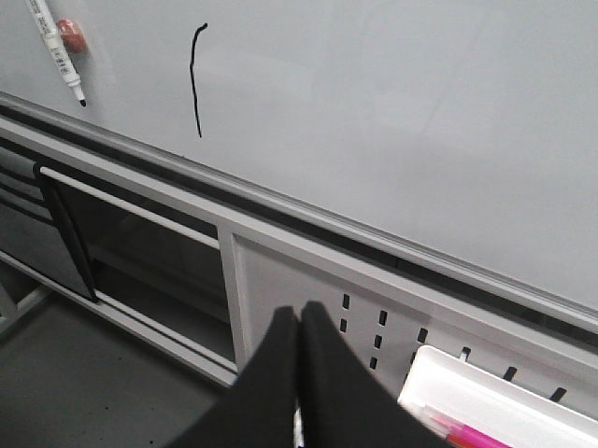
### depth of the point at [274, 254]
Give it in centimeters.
Depth: 46.3 cm.

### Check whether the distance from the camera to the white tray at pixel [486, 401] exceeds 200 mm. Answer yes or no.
yes

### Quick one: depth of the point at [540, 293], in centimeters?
The depth is 32.5 cm.

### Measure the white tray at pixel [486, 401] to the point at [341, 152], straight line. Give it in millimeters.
roughly 256 mm

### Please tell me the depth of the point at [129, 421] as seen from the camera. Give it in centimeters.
108.1 cm, roughly.

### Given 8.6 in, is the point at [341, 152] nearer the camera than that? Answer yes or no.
no

